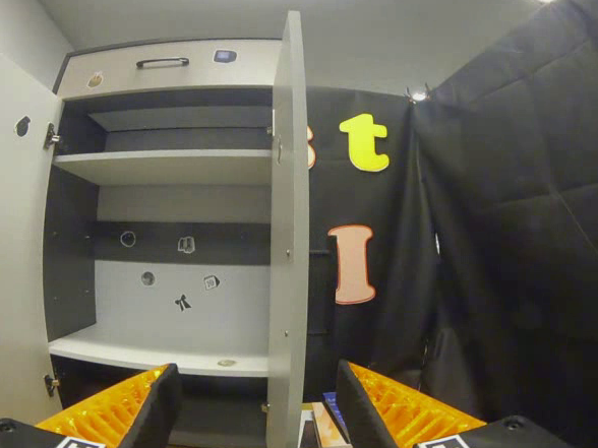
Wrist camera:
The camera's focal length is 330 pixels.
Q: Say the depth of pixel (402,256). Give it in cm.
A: 109 cm.
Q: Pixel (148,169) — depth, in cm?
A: 58 cm.
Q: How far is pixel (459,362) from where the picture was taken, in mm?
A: 895 mm.
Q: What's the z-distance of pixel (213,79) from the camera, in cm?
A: 56 cm.
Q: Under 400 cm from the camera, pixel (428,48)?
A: Yes.
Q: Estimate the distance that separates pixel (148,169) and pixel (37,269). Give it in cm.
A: 32 cm.
